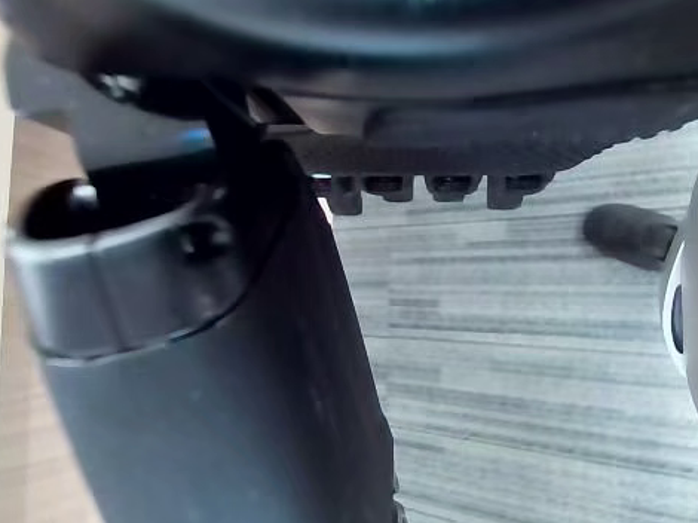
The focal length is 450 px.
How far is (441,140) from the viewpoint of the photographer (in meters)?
0.063

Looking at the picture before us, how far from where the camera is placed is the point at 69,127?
0.049m

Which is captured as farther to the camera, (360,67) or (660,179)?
(660,179)

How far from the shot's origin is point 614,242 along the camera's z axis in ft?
1.642

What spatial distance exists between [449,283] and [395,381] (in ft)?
0.578

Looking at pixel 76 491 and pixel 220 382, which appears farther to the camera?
pixel 76 491

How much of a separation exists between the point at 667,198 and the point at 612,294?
0.124 meters

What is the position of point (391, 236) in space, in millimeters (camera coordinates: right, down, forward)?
(67, -36, 699)

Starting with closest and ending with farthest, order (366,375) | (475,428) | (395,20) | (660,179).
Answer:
(395,20), (366,375), (660,179), (475,428)

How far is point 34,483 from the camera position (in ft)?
1.731

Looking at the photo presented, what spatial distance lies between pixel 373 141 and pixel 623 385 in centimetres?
56.6

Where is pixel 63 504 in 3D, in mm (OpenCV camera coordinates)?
(-349, 298, 561)

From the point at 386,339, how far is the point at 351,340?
64.6cm

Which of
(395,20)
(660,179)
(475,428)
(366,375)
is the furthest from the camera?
(475,428)

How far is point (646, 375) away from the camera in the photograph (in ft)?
1.599

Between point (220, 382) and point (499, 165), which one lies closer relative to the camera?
point (220, 382)

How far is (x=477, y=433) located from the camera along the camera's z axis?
0.600 metres

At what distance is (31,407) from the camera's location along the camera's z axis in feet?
1.723

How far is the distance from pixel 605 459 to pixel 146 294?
2.026 feet

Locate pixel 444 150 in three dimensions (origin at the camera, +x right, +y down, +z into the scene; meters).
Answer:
(0.016, -0.019, 0.076)

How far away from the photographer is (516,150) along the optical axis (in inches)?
2.92

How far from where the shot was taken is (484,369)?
599 millimetres

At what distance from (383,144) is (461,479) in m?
0.653
